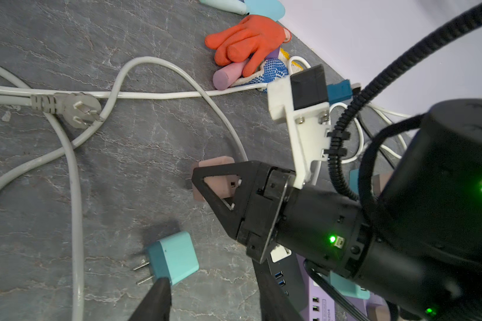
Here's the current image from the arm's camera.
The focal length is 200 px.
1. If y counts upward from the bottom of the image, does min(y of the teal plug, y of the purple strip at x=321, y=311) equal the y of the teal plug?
No
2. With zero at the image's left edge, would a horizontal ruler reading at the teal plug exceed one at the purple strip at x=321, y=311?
No
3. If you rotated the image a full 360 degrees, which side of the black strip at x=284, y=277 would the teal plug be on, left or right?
Left
